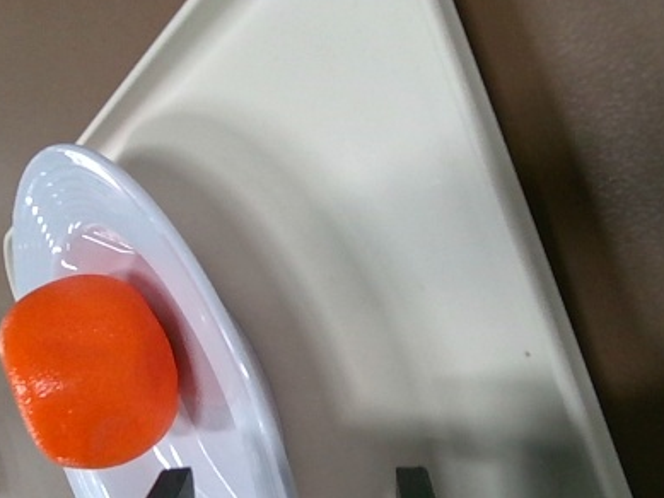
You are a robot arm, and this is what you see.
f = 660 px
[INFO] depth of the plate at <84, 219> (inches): 9.4
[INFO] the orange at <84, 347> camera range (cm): 21.9
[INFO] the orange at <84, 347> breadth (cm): 5.3
